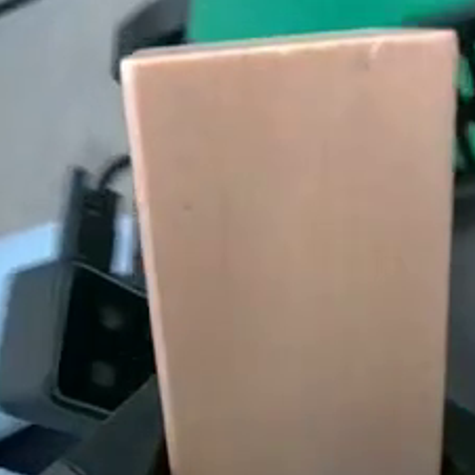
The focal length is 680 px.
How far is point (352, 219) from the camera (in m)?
0.064
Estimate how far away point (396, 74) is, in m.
0.060
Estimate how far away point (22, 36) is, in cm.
195.1
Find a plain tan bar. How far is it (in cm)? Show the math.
Location: (295, 282)
Endpoints: (151, 328), (446, 303)
Span in pixels = √((446 − 151)² + (328 − 303)²) = 296 px
Actual span ≈ 3.0 cm
Depth = focal length × actual span ÷ span in pixels = 680 × 3.0 ÷ 296 = 6.9 cm
